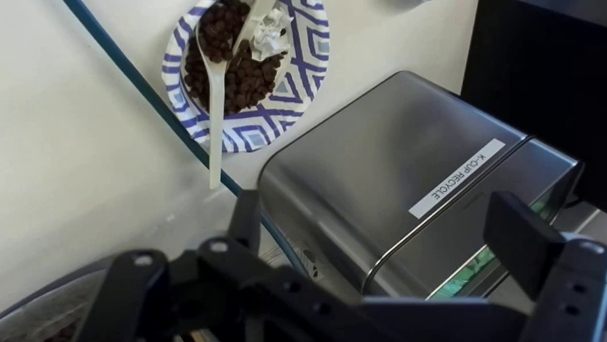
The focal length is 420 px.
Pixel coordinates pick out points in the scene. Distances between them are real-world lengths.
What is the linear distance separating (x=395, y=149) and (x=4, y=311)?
1.234 ft

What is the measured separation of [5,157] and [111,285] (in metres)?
0.247

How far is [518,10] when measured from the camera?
0.490 m

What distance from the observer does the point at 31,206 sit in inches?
12.35

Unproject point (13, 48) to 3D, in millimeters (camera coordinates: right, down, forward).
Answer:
(-177, -75, 251)

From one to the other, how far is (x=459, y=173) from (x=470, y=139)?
0.045 m

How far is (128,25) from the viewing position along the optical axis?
0.285 m

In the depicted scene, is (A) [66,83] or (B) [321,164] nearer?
(A) [66,83]

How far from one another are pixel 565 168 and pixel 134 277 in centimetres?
38.4

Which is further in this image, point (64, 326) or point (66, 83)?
point (64, 326)

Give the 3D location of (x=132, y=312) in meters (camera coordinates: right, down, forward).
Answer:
(-0.036, 0.030, 0.089)

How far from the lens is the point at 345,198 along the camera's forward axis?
0.396 metres

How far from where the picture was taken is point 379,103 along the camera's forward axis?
0.467m

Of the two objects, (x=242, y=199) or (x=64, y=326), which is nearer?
(x=242, y=199)

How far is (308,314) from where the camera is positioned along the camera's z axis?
0.273 ft

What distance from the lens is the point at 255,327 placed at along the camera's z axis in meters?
0.096

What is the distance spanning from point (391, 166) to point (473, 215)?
3.40 inches

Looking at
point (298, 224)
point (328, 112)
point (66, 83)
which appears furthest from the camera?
point (328, 112)

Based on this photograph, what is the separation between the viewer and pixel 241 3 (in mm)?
323

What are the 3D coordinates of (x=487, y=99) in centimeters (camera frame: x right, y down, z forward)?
(25.5, -10.0, 59.1)

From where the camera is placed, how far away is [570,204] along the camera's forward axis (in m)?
0.571

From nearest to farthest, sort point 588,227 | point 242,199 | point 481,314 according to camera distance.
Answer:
point 481,314 < point 242,199 < point 588,227

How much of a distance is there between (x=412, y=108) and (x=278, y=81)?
6.21 inches
